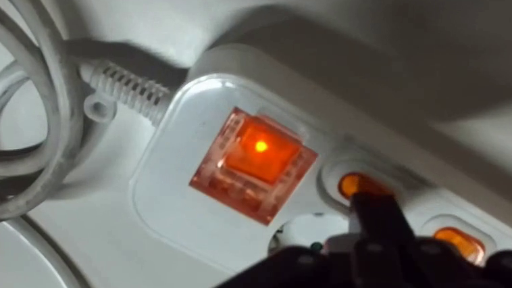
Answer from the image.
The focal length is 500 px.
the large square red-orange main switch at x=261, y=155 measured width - 1.3 inches
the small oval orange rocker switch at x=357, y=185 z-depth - 6.9 inches
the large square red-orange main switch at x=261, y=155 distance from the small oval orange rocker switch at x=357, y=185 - 1.4 inches
